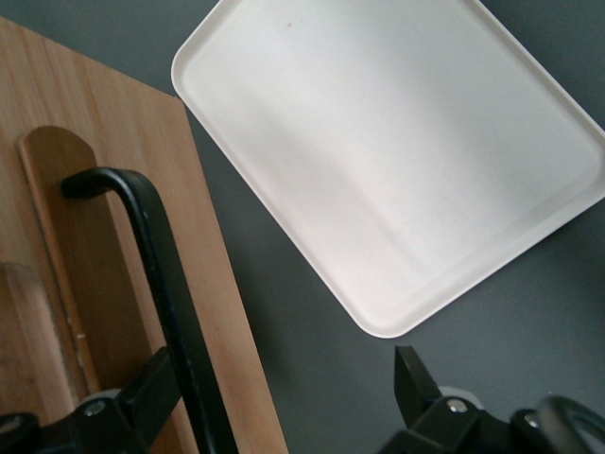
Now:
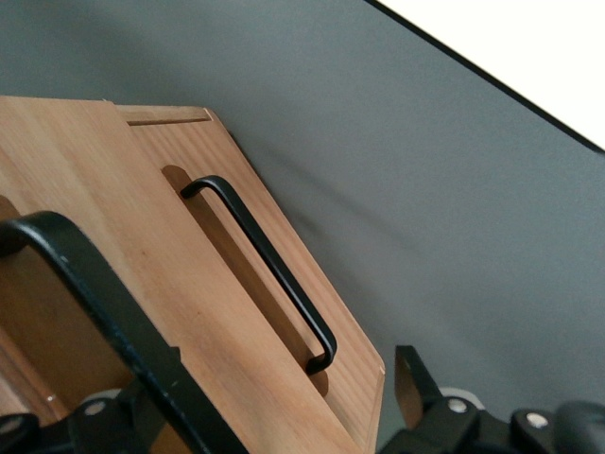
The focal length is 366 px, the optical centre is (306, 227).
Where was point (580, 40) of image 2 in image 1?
[355, 235]
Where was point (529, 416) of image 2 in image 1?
on the gripper
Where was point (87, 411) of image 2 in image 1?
on the gripper
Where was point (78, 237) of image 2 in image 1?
on the gripper
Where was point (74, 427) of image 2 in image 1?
on the gripper
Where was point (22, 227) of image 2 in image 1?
on the gripper
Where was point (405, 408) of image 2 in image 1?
on the gripper
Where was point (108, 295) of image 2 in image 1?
on the gripper
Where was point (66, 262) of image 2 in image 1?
on the gripper
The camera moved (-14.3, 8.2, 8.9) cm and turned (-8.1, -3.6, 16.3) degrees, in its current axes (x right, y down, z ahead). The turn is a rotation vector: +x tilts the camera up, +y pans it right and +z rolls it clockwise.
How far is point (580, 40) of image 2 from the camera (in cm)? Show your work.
In image 1: (355, 235)
Lens distortion: small
With the camera's turn undone = (355, 235) rotated by (8.1, 3.6, -16.3) degrees = (372, 166)
Disparity in x = 372 - 580 = -208 px
Pixels from centre = 372 - 306 = 66 px
Depth = (focal length * move right - pixels from centre * move ahead) / disparity = (366 * (-14.3) - 66 * 8.9) / (-208) = (-5233.8 - 587.4) / (-208) = -5821.2 / (-208) = 28.0 cm
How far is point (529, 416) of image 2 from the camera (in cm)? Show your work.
In image 1: it moves with the camera, so can't triangulate
Depth by eye: about 8.9 cm
